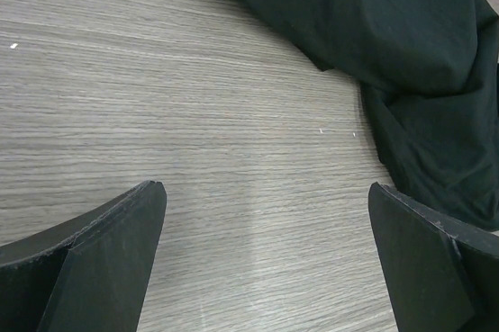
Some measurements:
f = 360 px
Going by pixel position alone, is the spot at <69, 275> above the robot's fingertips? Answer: no
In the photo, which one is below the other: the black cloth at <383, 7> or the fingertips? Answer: the fingertips
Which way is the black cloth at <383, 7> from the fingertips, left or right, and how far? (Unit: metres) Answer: 0.087 to the right
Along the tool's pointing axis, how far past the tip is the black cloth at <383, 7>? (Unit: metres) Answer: 0.171
